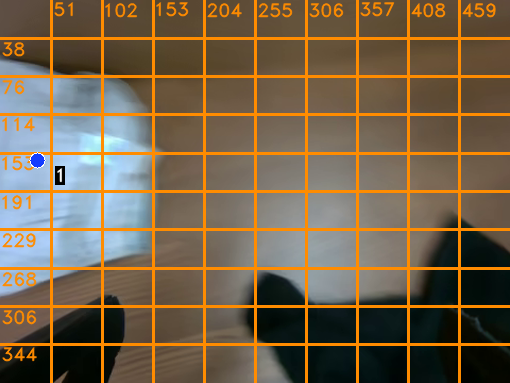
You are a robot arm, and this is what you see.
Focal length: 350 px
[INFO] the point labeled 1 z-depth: 0.402m.
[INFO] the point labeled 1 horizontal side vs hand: Left.
